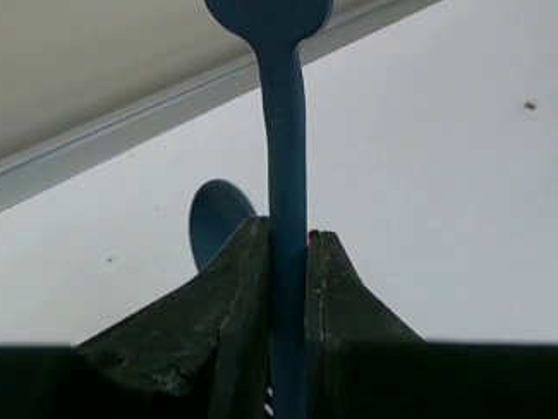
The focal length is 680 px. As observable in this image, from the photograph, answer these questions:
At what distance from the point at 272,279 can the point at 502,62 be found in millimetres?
516

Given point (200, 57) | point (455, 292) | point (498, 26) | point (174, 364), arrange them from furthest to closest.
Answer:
point (498, 26)
point (200, 57)
point (455, 292)
point (174, 364)

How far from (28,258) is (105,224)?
4.8 centimetres

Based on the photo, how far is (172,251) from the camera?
0.408m

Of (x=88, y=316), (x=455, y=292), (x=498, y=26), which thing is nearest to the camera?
(x=88, y=316)

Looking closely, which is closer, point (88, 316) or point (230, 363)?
point (230, 363)

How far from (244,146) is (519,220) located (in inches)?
7.76

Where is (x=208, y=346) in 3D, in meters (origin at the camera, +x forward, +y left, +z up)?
(0.084, 0.009, -0.017)

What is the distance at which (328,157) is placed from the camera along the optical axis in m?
0.477

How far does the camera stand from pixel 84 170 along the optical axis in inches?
17.66

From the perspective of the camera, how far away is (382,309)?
9.9 cm

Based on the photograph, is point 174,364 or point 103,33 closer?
point 174,364

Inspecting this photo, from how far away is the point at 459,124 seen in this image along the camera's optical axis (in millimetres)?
517

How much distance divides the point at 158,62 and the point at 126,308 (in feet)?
0.681

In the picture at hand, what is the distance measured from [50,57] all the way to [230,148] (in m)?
0.131

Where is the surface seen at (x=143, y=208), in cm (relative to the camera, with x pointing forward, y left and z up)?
(42.8, 8.4, 0.1)

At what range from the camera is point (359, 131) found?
49.9 centimetres

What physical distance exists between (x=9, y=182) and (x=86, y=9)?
12.1 centimetres

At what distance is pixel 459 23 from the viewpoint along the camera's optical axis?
24.23 inches

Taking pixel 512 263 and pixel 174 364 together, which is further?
pixel 512 263

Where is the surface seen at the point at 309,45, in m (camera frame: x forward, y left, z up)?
(0.579, -0.027, 0.143)

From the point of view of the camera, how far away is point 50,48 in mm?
432

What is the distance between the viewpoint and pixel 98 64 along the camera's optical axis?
1.538ft
